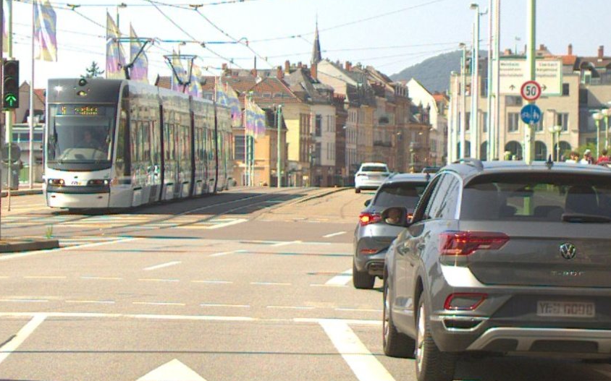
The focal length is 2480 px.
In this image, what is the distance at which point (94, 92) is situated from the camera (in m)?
65.9

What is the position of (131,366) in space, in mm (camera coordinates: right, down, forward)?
(-1246, 1256, 17738)

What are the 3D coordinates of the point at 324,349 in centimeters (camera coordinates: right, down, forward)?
(15, 126, 1990)

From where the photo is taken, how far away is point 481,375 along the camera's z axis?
1637cm

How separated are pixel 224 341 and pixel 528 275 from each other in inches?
191

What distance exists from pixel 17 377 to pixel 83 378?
455mm

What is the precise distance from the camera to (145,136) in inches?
2608

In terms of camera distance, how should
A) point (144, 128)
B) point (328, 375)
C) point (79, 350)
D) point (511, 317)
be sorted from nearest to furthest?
point (511, 317)
point (328, 375)
point (79, 350)
point (144, 128)

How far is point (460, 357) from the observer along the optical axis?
53.8ft

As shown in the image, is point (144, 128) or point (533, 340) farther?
point (144, 128)

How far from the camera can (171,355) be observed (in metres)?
19.0

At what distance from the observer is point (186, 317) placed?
77.4 feet

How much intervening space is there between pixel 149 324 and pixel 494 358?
632cm

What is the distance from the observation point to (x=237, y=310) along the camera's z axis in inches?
985

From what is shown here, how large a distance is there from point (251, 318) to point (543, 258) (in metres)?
8.09

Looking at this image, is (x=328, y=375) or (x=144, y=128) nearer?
(x=328, y=375)

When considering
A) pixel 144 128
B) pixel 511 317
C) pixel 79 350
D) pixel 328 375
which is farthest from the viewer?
pixel 144 128

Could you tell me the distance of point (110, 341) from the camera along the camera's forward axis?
20.1 m

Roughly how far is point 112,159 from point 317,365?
47.4 metres

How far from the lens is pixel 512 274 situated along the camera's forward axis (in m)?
16.0

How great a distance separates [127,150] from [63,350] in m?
46.4

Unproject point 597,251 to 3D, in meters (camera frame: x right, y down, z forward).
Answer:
(1.86, 0.38, 15.87)
